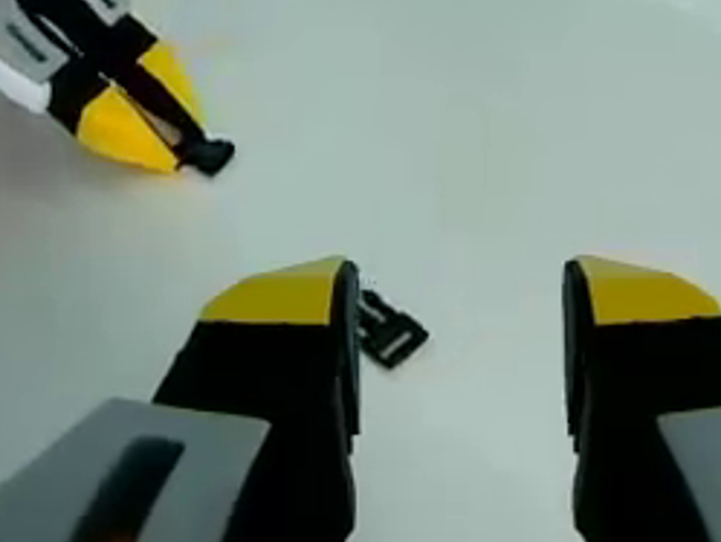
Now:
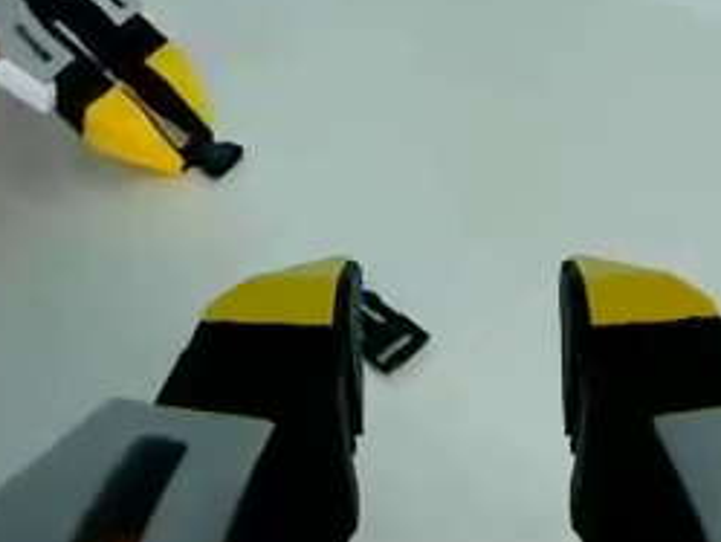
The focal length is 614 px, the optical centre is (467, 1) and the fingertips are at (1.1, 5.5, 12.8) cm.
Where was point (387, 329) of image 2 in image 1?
[387, 327]
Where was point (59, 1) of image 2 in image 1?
out of view
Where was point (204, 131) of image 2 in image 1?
[195, 130]
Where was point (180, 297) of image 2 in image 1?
[177, 295]
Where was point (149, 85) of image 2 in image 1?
[141, 84]
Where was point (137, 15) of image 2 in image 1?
[127, 15]
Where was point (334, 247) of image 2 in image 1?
[330, 248]
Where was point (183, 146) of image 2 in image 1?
[176, 144]
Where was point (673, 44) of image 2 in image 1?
[654, 47]
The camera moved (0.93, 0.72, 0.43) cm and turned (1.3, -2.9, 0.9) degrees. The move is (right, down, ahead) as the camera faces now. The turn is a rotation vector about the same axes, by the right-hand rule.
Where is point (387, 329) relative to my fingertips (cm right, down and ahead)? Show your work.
In image 1: (387, 327)
Lens distortion: large, but it mostly cancels out here
Without the rotation = (387, 327) rotated by (-1.3, 2.9, -0.9) degrees = (423, 344)
Disparity in x = 423 - 387 = 36 px
Pixels from centre = 423 - 467 = -44 px
Depth = (focal length * move right - pixels from centre * move ahead) / disparity = (614 * 0.93 - (-44) * 0.43) / 36 = (571.02 - (-18.92)) / 36 = 589.94 / 36 = 16.4 cm
Right of the camera ≈ -2.4 cm
Down from the camera ≈ 9.8 cm
Offset = (right, down, depth) - fingertips = (-2.4, 9.8, 16.4) - (1.1, 5.5, 12.8) = (-3.5, 4.3, 3.6) cm
Between the fingers? no
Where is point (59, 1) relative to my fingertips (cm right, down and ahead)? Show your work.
In image 1: out of view, so can't triangulate
Estimated depth ≈ 25.1 cm
Right of the camera ≈ -19.8 cm
Down from the camera ≈ 0.0 cm
Offset = (right, down, depth) - fingertips = (-19.8, 0.0, 25.1) - (1.1, 5.5, 12.8) = (-20.9, -5.5, 12.3) cm
Between the fingers? no
